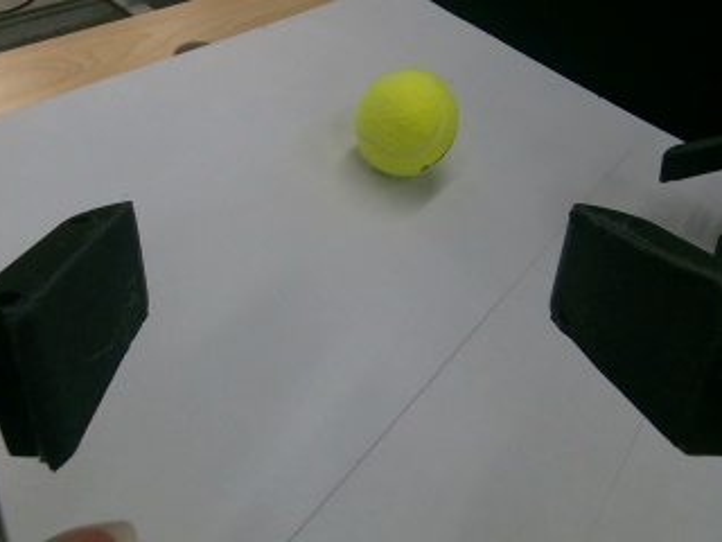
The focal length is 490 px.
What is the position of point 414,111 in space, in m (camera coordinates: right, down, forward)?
(0.030, -0.093, 0.290)

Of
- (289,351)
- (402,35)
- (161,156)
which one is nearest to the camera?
(289,351)

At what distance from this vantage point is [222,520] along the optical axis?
18.2 centimetres

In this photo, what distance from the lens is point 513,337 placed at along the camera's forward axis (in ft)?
0.903

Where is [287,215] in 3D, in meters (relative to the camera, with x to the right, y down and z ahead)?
(-0.044, -0.033, 0.290)

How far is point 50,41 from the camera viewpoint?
0.379m

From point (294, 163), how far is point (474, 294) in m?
0.142

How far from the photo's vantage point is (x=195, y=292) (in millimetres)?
242

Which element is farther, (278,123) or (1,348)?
(278,123)

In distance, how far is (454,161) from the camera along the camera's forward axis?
0.365 m

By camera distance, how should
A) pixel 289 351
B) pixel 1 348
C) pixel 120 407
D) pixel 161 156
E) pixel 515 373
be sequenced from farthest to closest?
1. pixel 161 156
2. pixel 515 373
3. pixel 289 351
4. pixel 120 407
5. pixel 1 348

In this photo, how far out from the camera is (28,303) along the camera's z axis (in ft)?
0.199

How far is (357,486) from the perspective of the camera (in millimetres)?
204

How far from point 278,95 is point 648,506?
1.102 feet

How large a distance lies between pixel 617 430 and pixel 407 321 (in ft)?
0.382

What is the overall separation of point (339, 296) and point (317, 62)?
0.239 meters

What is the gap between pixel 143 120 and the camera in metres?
0.314

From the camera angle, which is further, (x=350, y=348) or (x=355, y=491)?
(x=350, y=348)

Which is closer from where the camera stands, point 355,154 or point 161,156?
point 161,156

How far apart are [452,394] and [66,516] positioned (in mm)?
172

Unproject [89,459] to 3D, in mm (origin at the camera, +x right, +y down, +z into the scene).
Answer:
(-107, 74, 182)

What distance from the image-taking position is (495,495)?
0.715 feet

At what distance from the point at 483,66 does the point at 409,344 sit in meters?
0.321
